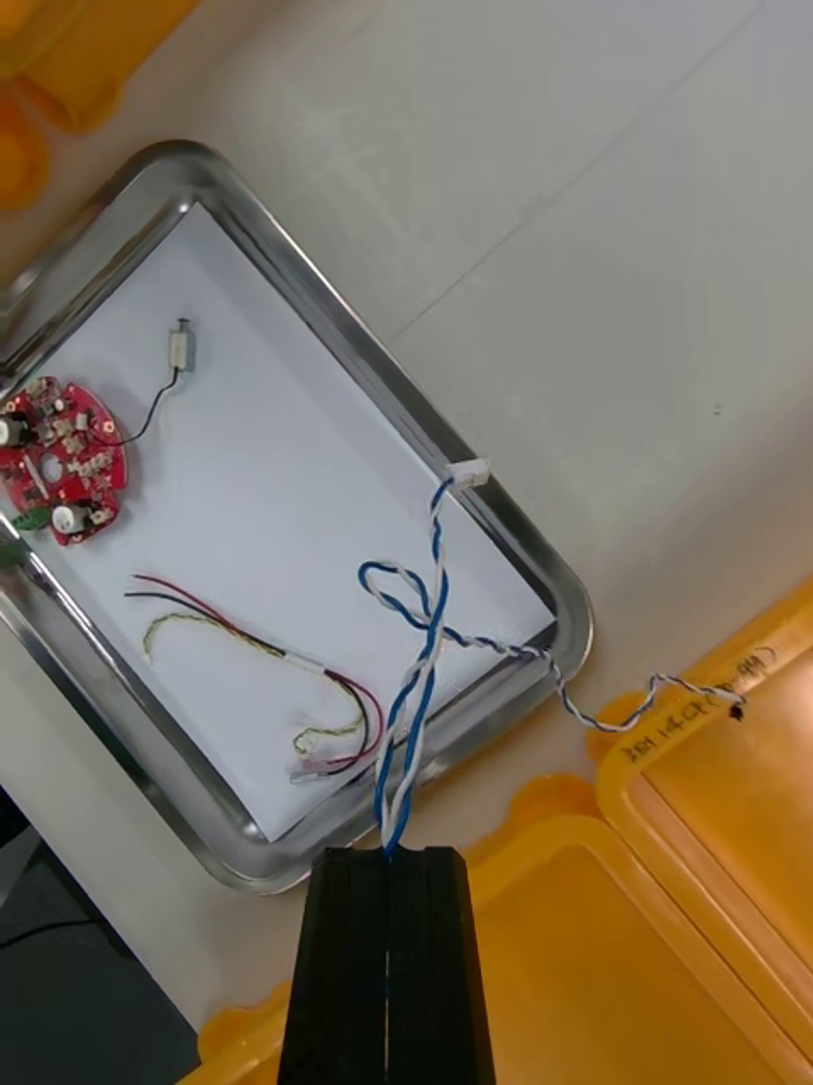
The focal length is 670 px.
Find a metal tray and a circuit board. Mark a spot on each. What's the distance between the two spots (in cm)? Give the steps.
Metal tray: pixel (122, 224), depth ≈ 35.4 cm
Circuit board: pixel (68, 461), depth ≈ 37.7 cm
Difference in the image plane ≈ 13.0 cm
Depth difference = 37.7 - 35.4 = 2.3 cm
Distance = √(difference in the image plane² + depth difference²) = √(13.0² + 2.3²) = 13.2 cm
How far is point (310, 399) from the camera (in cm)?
36.5
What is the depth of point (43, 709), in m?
0.408
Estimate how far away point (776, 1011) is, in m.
0.294
